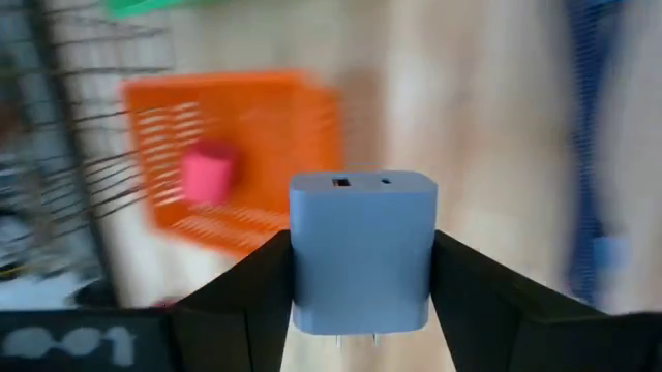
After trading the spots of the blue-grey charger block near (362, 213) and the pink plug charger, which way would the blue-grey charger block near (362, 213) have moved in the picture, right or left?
left
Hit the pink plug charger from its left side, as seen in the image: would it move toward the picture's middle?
yes
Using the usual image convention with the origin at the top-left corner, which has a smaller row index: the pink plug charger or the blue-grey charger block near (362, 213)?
the pink plug charger
